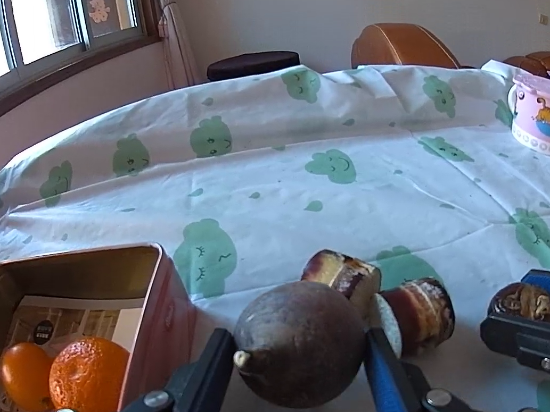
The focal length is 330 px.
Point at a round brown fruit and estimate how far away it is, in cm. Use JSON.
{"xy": [300, 337], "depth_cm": 10.0}
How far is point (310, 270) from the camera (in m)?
0.156
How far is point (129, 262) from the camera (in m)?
0.158
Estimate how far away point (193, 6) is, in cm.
178.1
